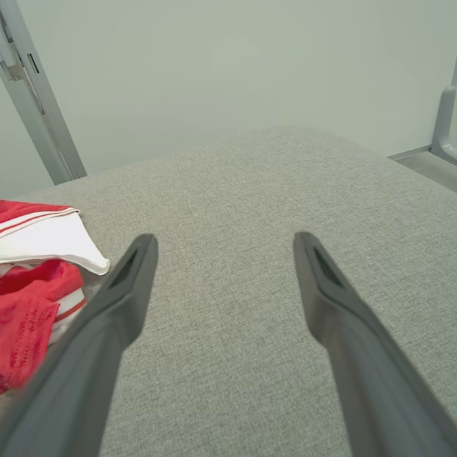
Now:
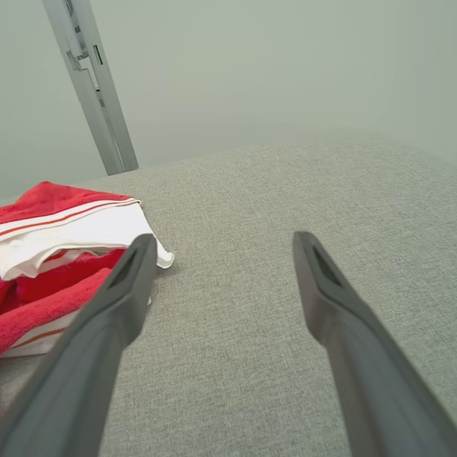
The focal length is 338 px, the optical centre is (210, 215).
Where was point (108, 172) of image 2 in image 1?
[54, 181]
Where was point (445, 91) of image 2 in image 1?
[377, 84]
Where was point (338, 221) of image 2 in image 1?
[269, 214]
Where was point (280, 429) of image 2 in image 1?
[209, 415]
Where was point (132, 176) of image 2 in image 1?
[74, 186]
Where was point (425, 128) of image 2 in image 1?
[363, 121]
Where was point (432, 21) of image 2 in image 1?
[360, 19]
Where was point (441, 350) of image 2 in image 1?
hidden
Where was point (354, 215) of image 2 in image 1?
[283, 207]
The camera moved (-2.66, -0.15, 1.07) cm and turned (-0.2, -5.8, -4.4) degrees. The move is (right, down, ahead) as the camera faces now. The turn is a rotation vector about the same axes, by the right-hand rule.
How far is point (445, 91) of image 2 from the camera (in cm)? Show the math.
Match in image 1: (377, 84)
Lens distortion: too large to triangulate
Estimated depth ≈ 78.1 cm
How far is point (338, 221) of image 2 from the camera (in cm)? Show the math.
Match in image 1: (269, 214)
Lens distortion: small
With the camera's turn undone = (269, 214) rotated by (0.2, 5.8, 4.4) degrees = (305, 219)
Shift in x = 305 - 338 = -33 px
Pixels from centre = 305 - 210 = 95 px
Depth = (focal length · move right - pixels from centre · move ahead) / shift = (338 · (-2.66) - 95 · 1.07) / (-33) = (-899.08 - 101.65) / (-33) = -1000.73 / (-33) = 30.3 cm
